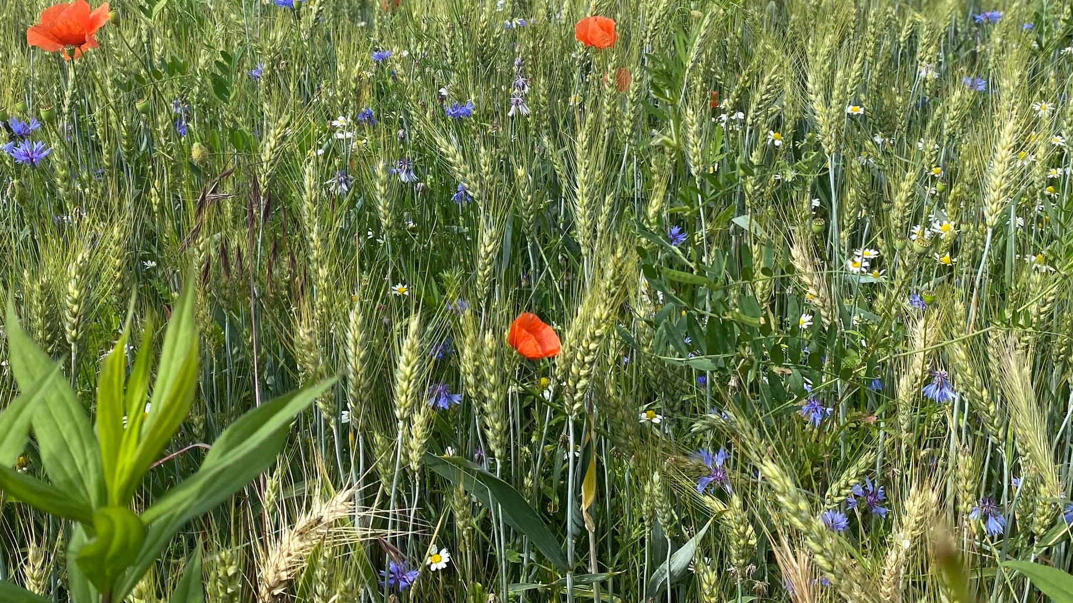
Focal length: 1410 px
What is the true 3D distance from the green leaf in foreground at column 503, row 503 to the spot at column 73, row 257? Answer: approx 24.7 centimeters
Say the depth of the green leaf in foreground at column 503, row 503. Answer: I'd estimate 70.4 centimeters.
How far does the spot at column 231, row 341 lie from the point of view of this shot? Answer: Depth: 71.0 centimeters.
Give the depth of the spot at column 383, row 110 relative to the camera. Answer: Estimated at 72.4 centimeters.
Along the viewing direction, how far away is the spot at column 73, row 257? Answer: 70.5 centimeters or so.
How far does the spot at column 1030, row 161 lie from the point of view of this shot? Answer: The depth is 71.2 centimeters.
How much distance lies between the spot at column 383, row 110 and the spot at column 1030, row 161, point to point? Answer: Roughly 32.7 centimeters in a straight line.
